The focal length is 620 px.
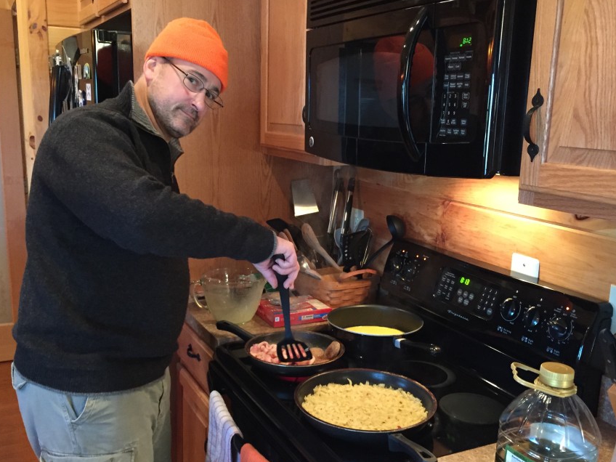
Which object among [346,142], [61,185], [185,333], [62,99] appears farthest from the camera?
[62,99]

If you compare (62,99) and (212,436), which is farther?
(62,99)

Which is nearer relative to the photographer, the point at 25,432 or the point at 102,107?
the point at 102,107

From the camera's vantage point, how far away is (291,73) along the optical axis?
193 cm

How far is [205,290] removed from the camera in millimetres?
1880

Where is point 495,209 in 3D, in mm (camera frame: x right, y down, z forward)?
(491, -56, 1602)

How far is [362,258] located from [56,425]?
3.49 ft

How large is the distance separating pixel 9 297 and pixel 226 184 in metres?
2.30

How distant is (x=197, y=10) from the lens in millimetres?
2062

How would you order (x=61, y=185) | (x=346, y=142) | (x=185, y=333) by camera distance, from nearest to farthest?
1. (x=61, y=185)
2. (x=346, y=142)
3. (x=185, y=333)

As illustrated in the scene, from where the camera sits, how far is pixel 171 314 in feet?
4.94

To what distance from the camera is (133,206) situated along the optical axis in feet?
3.79

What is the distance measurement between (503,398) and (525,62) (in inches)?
29.4

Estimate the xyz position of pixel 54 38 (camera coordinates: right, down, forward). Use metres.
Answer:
(-1.22, -0.93, 3.02)

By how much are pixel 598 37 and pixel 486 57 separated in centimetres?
25

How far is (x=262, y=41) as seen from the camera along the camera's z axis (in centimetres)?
213

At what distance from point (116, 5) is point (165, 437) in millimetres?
1437

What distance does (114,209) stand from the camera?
1168mm

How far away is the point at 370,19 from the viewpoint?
142 cm

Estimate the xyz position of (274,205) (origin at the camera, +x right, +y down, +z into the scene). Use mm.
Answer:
(-123, -93, 2310)

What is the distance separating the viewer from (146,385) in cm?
151

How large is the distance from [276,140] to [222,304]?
584mm

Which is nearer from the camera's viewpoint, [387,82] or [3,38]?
[387,82]
